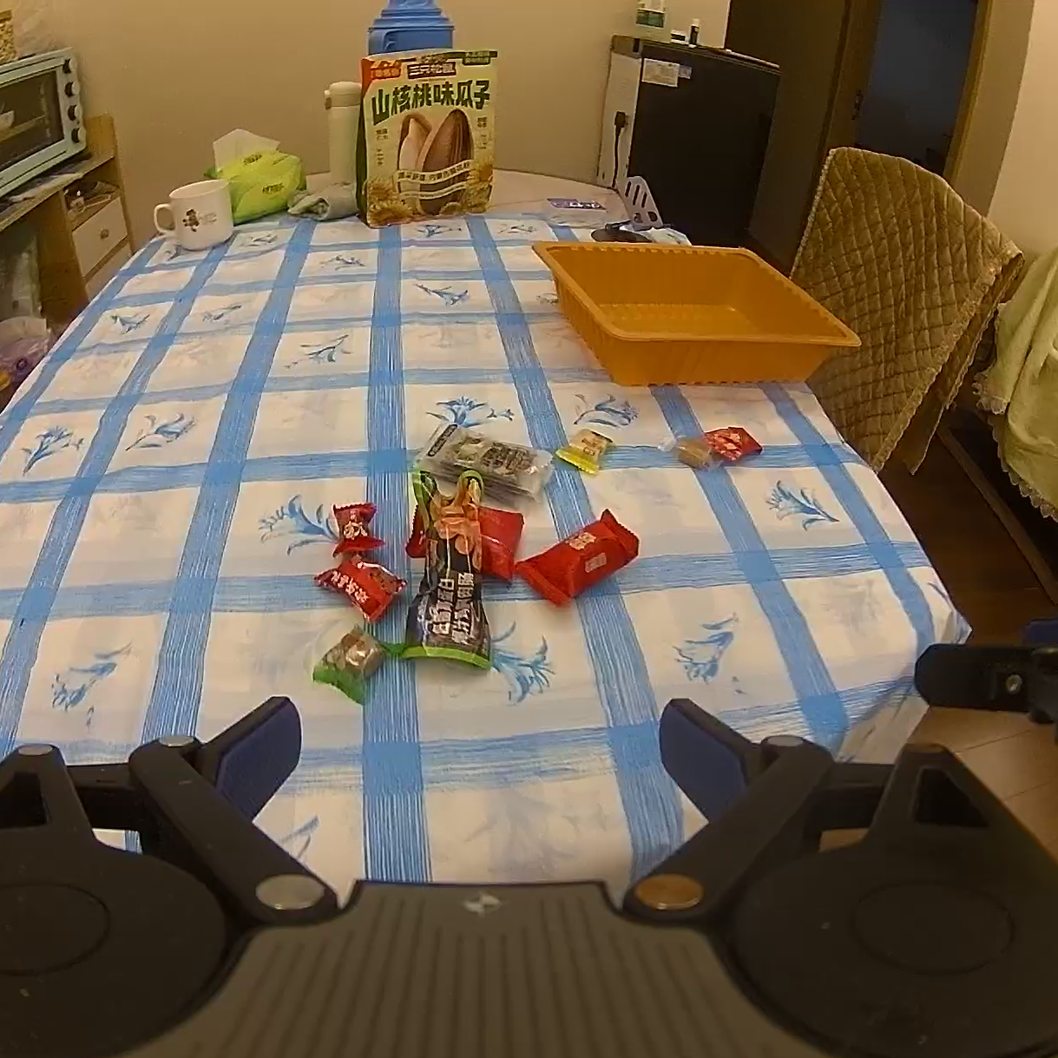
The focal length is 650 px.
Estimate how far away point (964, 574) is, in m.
1.466
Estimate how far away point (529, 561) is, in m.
0.393
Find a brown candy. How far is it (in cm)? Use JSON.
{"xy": [693, 452], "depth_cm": 47.0}
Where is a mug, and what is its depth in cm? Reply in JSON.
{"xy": [199, 215], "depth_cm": 73.0}
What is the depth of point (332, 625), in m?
0.359
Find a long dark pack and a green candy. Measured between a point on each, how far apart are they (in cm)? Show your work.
Long dark pack: pixel (450, 582), depth ≈ 34.7 cm
Green candy: pixel (351, 662), depth ≈ 32.6 cm
Offset across the image ≈ 6.5 cm
Depth offset = 34.7 - 32.6 = 2.1 cm
Total distance = √(offset across the image² + depth offset²) = √(6.5² + 2.1²) = 6.8 cm
